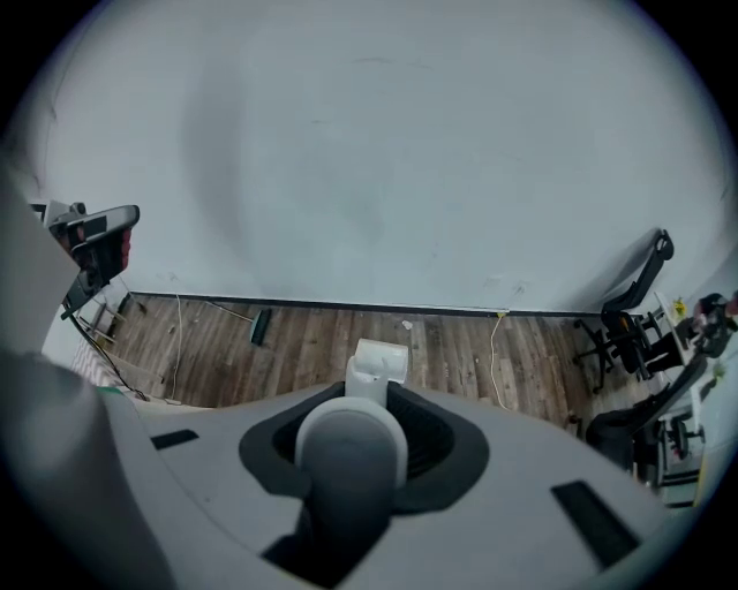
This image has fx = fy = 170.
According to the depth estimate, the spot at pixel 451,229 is 611 mm from the camera.
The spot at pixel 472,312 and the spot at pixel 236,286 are 1577 mm apart.
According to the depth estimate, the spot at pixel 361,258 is 772 mm from the camera.
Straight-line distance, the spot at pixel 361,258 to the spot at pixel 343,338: 511 mm.
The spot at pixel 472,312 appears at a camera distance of 1060 mm.
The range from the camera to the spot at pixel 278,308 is 1144 mm.
